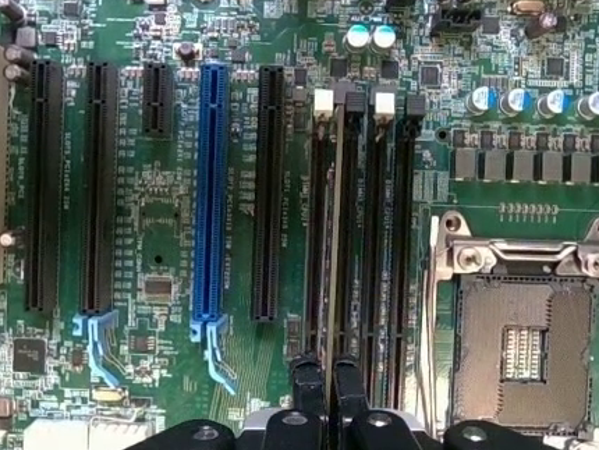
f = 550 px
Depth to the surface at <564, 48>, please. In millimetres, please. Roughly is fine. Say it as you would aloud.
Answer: two hundred three millimetres
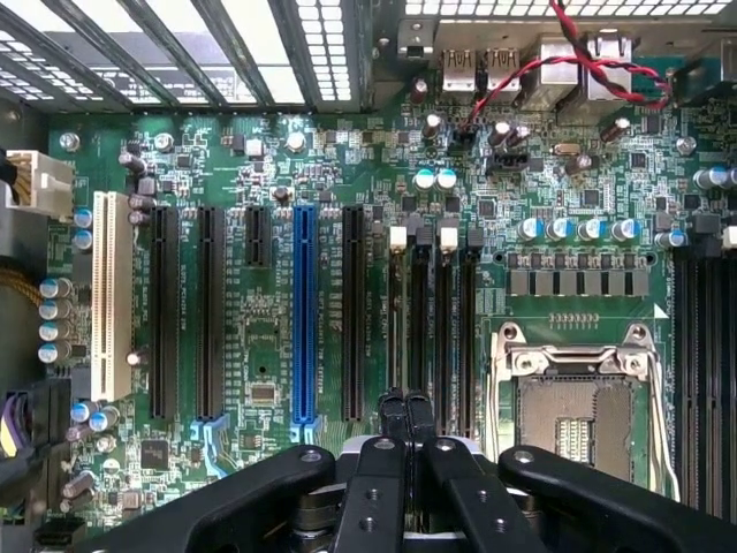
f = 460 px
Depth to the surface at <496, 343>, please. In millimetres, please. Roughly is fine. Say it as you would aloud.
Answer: one hundred ninety-one millimetres
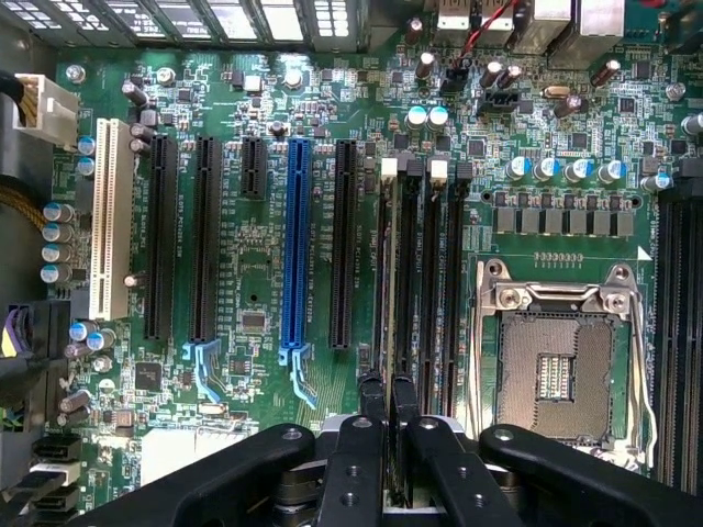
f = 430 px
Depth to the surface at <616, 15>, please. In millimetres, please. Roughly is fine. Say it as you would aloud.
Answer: one hundred sixty-two millimetres
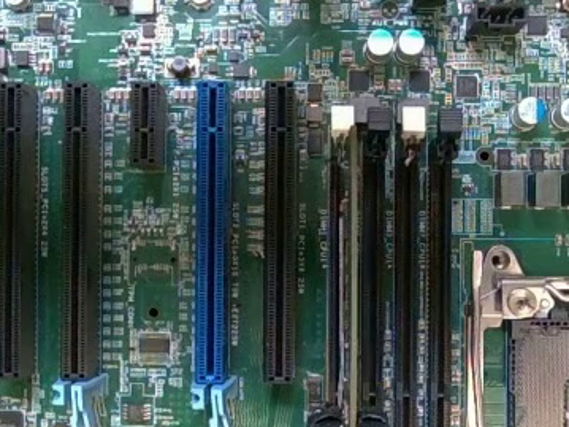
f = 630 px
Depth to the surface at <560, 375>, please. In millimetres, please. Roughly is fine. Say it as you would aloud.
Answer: one hundred eighty-four millimetres
